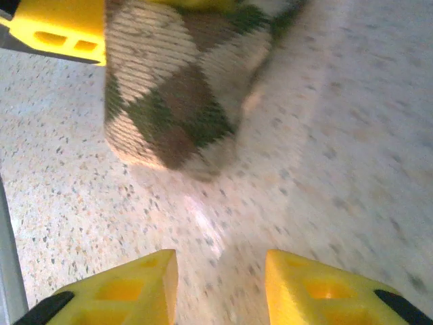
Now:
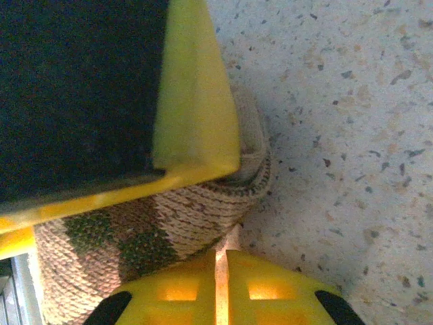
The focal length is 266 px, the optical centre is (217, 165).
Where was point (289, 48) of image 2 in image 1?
out of view
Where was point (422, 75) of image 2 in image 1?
out of view
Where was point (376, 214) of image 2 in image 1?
[340, 70]
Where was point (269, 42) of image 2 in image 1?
out of view
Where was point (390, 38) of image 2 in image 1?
out of view
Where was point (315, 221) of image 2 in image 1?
[295, 81]
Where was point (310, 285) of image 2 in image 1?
on the gripper
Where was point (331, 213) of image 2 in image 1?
[308, 74]
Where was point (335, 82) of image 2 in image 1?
out of view
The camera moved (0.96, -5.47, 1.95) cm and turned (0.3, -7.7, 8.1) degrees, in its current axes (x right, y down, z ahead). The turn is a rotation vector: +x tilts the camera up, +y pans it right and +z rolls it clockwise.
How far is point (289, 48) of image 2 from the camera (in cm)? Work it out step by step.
Match in image 1: out of view, so can't triangulate
Estimated depth ≈ 9.0 cm
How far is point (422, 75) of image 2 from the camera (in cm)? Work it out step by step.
Match in image 1: out of view, so can't triangulate
Estimated depth ≈ 6.7 cm
